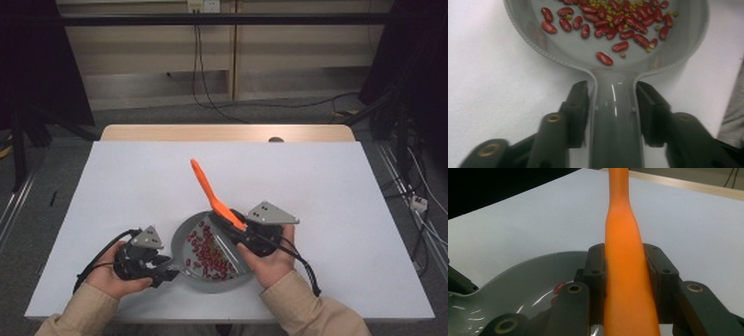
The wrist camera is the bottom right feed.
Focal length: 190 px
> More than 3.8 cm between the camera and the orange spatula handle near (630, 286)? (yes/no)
yes
